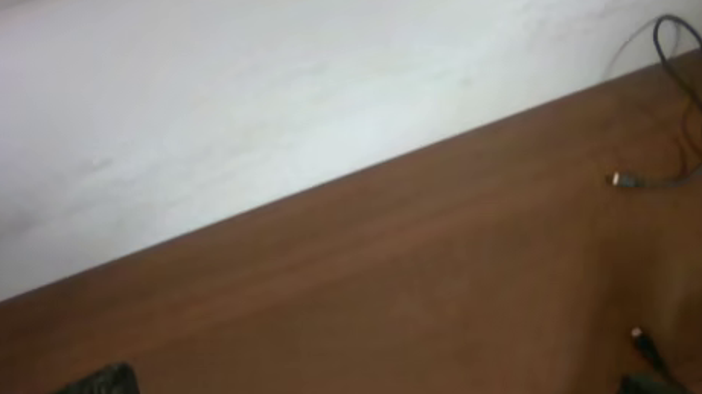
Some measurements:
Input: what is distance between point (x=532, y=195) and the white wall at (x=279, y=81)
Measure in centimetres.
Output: 35.4 cm
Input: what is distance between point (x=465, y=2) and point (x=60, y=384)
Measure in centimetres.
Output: 66.9 cm
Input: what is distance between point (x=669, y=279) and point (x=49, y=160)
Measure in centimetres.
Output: 70.9 cm
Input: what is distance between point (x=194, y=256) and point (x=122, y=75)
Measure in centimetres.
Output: 27.9 cm
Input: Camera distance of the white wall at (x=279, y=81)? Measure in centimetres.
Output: 56.0 cm
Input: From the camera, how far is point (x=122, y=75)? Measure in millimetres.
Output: 504 mm
